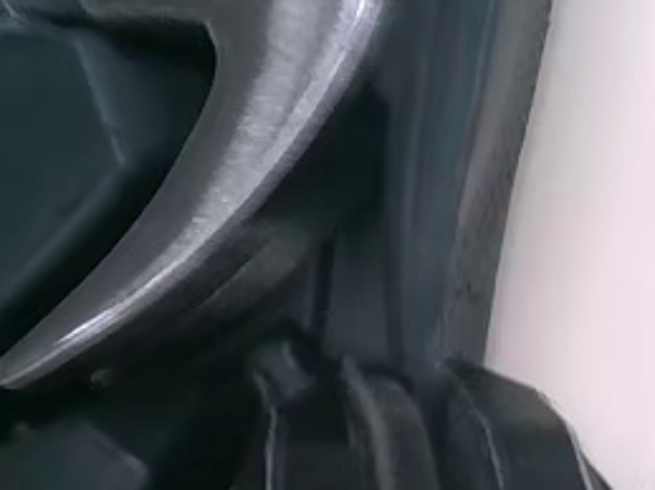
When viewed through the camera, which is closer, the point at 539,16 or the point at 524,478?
the point at 524,478

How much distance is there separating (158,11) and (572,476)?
0.056 metres

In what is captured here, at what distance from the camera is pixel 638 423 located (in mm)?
115

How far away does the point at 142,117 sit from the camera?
94 millimetres

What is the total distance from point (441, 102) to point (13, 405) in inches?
1.97

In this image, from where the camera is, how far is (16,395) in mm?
96

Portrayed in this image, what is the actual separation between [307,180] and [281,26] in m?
0.013

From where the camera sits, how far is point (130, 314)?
0.296 feet

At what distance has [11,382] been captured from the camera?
93 millimetres

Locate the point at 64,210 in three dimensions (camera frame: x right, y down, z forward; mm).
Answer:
(-24, -3, 93)

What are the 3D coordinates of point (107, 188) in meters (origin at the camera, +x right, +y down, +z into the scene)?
(-0.020, -0.005, 0.092)

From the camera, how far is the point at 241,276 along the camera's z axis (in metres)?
0.094

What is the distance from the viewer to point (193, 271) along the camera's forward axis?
8.9cm

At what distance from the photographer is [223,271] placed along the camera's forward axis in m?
0.092

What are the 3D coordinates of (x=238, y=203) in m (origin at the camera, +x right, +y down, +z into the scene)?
(-0.008, -0.003, 0.088)

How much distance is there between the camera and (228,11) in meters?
0.089

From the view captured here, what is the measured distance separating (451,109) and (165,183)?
26 mm
